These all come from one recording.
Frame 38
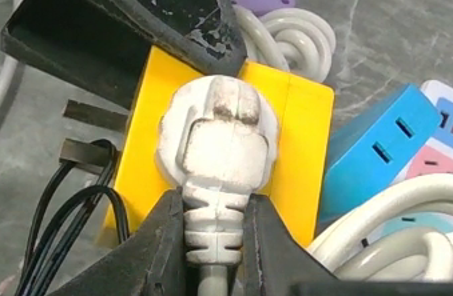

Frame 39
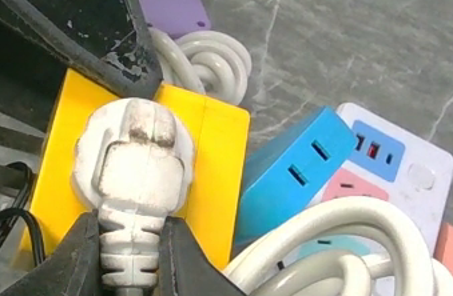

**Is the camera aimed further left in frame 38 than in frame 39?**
Yes

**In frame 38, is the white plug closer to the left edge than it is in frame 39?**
No

